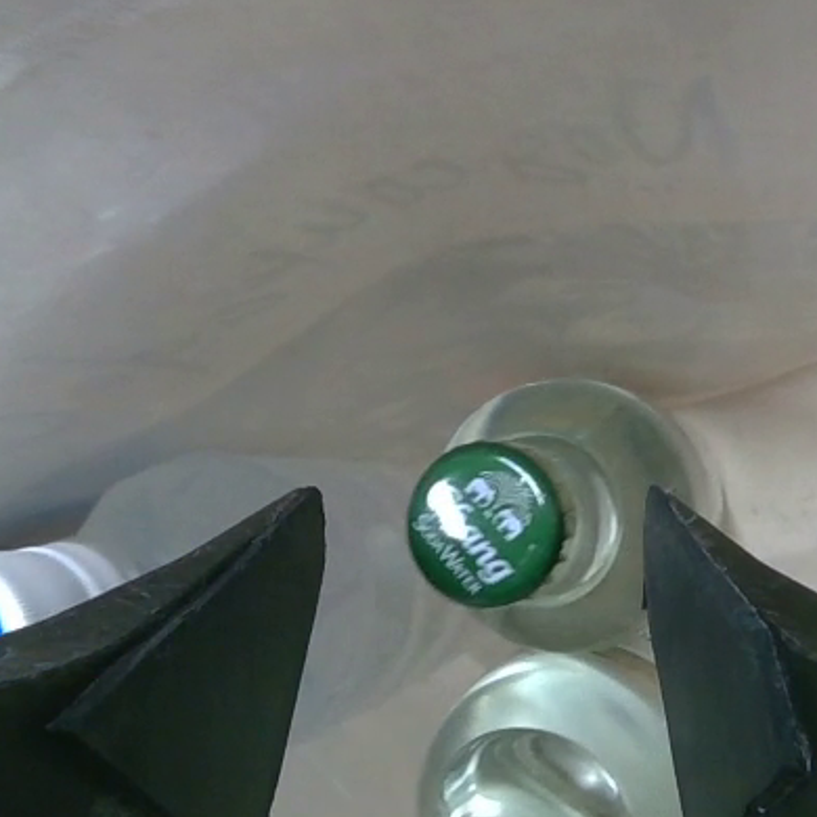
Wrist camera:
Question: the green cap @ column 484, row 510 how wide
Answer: About 2.5 centimetres.

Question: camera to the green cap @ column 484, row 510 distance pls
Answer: The green cap @ column 484, row 510 sits about 13.2 centimetres away.

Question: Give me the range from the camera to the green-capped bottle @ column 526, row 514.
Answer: The depth is 13.1 centimetres.

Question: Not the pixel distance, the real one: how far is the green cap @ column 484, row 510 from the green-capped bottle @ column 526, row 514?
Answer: Close to 0.7 centimetres.

